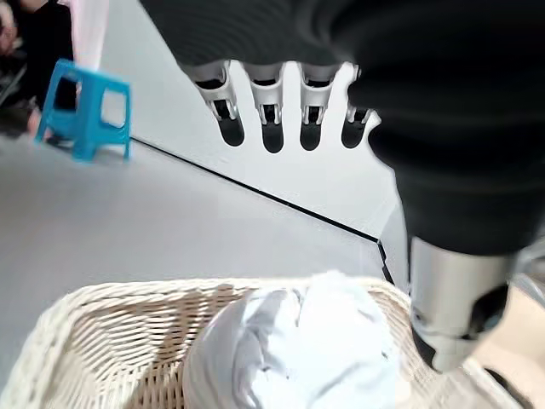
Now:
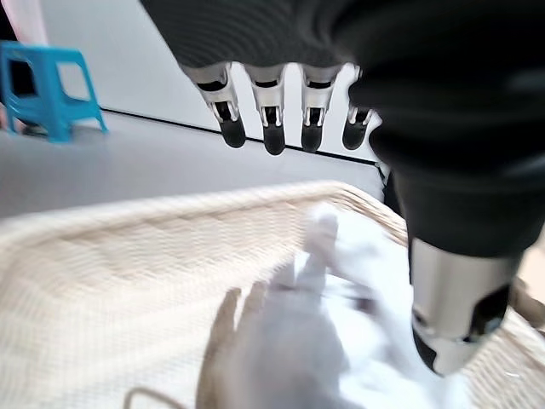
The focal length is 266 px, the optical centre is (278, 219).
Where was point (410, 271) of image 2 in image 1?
on the gripper
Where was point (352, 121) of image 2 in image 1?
on the gripper
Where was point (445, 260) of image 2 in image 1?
on the gripper
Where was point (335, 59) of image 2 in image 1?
on the gripper
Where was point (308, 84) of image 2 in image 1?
on the gripper
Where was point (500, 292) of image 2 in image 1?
on the gripper
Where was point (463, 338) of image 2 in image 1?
on the gripper
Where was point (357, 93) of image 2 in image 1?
on the gripper
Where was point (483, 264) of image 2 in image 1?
on the gripper
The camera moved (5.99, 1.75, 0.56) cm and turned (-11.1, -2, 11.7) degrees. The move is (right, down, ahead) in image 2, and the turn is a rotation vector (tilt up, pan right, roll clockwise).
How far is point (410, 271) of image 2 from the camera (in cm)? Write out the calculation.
Same point in image 1: it moves with the camera, so can't triangulate
Depth by eye ≈ 8.1 cm
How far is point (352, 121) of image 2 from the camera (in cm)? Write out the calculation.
Same point in image 1: it moves with the camera, so can't triangulate
Depth by eye ≈ 16.4 cm
